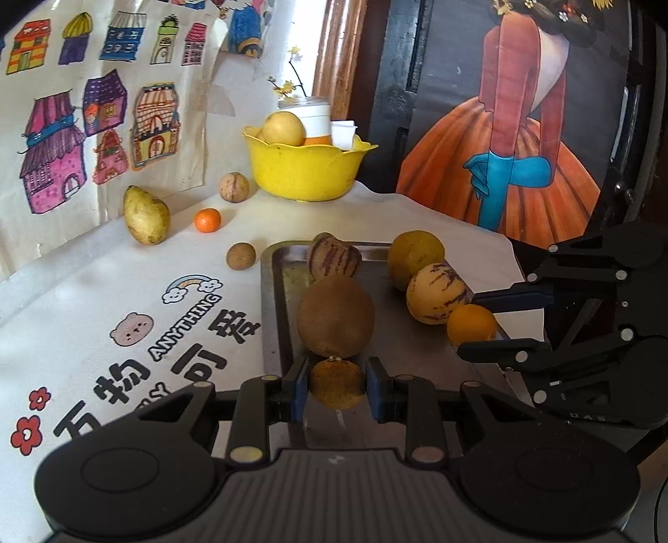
The point at <274, 148> appears at a camera distance of thirty-eight centimetres.
Depth-wise, of the point at <454, 330> and the point at <259, 76>, the nearer is the point at <454, 330>.
The distance of the point at <117, 229> from the point at <254, 165> is about twenty-three centimetres.
The camera sees the point at <117, 229> at a depth of twenty-nine centimetres.
Checking the point at <142, 268> against the point at <410, 371>, the one with less depth is the point at <410, 371>.
